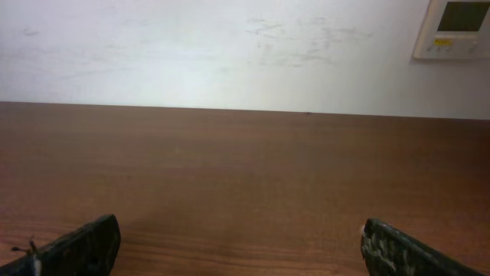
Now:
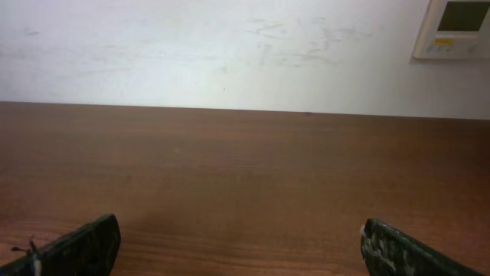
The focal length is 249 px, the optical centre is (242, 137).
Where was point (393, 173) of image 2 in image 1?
[394, 173]
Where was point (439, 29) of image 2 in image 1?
[438, 29]
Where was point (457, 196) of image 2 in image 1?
[457, 196]
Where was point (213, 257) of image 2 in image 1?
[213, 257]
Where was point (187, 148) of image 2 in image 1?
[187, 148]
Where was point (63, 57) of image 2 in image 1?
[62, 57]
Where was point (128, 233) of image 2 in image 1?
[128, 233]
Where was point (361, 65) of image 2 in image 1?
[361, 65]
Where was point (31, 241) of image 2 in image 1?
[30, 241]
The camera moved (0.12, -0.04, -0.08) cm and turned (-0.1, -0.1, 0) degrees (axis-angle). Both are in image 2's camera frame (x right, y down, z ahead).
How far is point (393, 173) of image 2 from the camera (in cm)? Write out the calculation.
Same point in image 1: (394, 173)
Lens distortion: small
Corrected for the turn = (394, 173) rotated by (0.1, 0.1, 0) degrees = (395, 173)
Disparity in x = 395 - 393 = 2 px, too small to triangulate
Estimated depth ~ 41.2 cm
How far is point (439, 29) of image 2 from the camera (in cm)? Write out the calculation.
Same point in image 1: (438, 29)
Lens distortion: small
Corrected for the turn = (438, 29) rotated by (0.1, 0.1, 0) degrees = (439, 28)
Disparity in y = 28 - 29 = -1 px, too small to triangulate
Estimated depth ~ 51.2 cm
